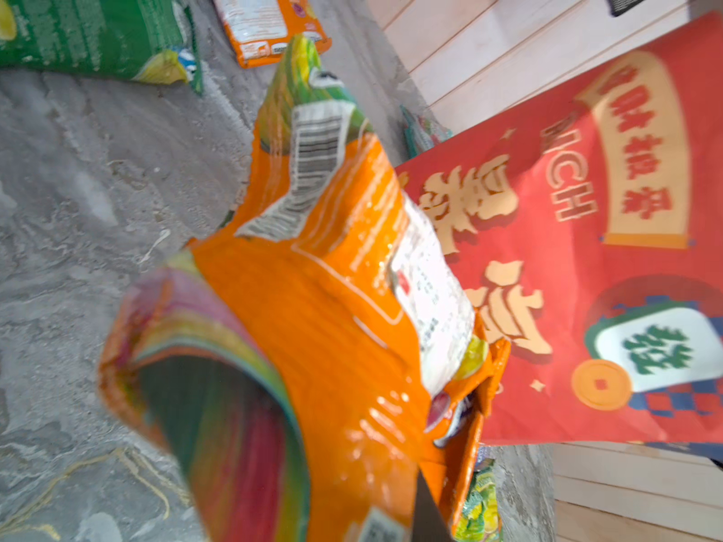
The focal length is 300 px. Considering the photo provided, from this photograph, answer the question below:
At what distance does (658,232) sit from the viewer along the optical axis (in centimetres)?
14.7

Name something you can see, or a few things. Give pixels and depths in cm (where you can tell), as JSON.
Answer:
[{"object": "bag", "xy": [619, 262], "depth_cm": 15.6}, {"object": "orange snack pouch", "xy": [338, 329]}]

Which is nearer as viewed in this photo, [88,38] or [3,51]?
[3,51]

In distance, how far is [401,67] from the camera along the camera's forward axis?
50.8cm

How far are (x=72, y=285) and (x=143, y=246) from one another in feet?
0.14

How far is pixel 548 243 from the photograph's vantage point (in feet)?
0.56

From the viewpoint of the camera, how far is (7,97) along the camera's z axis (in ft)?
0.58

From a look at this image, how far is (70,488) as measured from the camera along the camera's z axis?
6.27 inches

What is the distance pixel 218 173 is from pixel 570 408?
0.29 metres

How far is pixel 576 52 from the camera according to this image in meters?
0.45

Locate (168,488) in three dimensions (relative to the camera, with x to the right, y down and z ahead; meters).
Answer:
(-0.121, 0.128, 0.188)

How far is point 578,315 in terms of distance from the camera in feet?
0.55

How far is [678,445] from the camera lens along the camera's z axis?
7.56 inches

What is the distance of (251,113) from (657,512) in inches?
38.36

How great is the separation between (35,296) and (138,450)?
0.10m

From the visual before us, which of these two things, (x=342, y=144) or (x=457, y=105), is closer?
(x=342, y=144)

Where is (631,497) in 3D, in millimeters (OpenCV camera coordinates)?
(580, 456, 633)

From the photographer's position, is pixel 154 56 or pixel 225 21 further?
pixel 225 21
